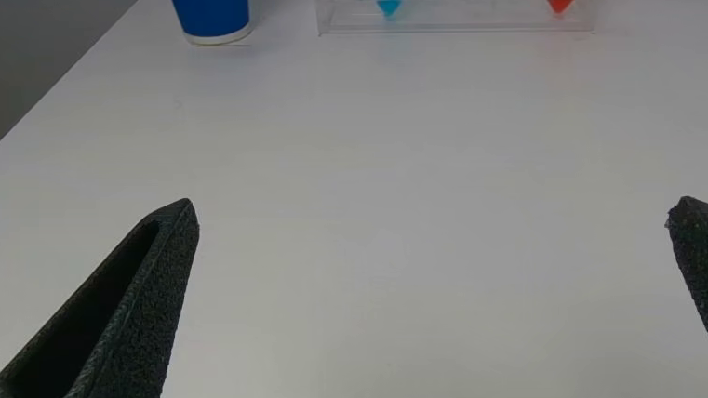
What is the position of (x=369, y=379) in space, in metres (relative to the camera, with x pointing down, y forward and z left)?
(0.076, 0.249, -0.007)

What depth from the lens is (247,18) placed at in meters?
0.537

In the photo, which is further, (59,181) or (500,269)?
(59,181)

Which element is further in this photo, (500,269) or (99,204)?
(99,204)

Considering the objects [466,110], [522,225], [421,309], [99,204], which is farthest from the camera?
[466,110]

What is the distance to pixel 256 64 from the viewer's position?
0.497 meters

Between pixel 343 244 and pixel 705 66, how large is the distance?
0.335 m

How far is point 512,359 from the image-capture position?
0.251 meters

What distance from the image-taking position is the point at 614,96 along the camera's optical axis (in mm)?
425

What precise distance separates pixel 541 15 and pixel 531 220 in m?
0.276

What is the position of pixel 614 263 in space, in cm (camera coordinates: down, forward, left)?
(3.2, 29.2, -13.1)

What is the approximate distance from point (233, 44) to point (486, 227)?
12.35 inches

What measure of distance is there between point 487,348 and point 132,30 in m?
0.464

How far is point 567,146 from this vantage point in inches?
14.82

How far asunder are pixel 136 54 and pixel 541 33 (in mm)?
347

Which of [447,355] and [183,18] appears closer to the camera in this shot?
[447,355]

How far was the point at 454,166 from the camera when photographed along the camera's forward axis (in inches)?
14.45

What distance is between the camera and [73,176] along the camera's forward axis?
38.8cm

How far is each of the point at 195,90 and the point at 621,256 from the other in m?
0.326

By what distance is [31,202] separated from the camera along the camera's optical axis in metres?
0.369

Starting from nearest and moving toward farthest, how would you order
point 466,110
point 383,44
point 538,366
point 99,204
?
point 538,366 → point 99,204 → point 466,110 → point 383,44

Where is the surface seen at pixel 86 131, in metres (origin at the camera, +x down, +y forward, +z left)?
(-0.046, 0.431, 0.184)

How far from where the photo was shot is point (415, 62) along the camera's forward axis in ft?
1.586
